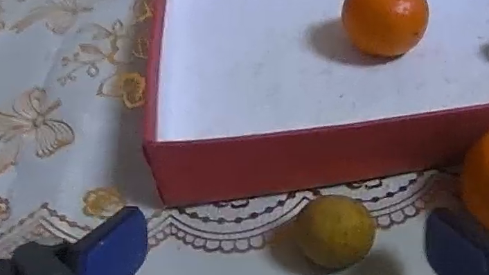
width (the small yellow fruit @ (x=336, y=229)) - 2.7 cm
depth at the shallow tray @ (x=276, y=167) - 18.7 cm
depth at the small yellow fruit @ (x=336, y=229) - 16.3 cm
